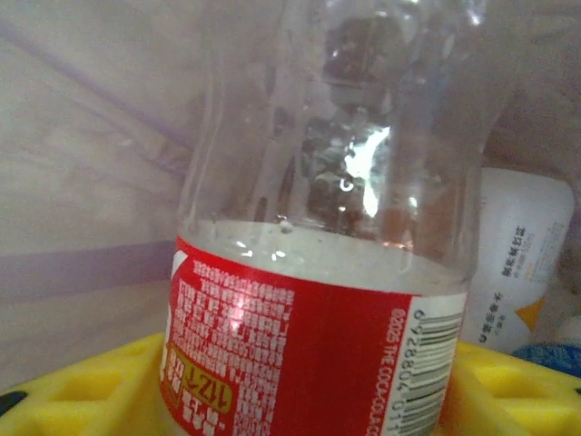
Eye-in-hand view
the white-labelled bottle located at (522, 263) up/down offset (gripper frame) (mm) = down by 30
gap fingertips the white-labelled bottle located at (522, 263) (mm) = 152
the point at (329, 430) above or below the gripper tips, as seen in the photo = below
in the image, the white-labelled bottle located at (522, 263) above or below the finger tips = above
